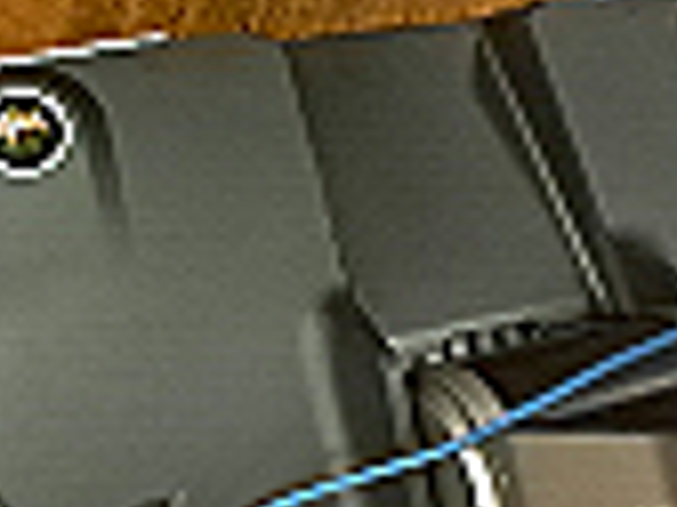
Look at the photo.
Q: quick q: pixel (471, 164) farther from cam than pixel (92, 374)?
A: Yes.
Q: quick q: pixel (157, 52) farther from cam than pixel (656, 44)?
A: No.
Q: quick q: pixel (455, 382) farther from cam than pixel (229, 197)?
A: No.
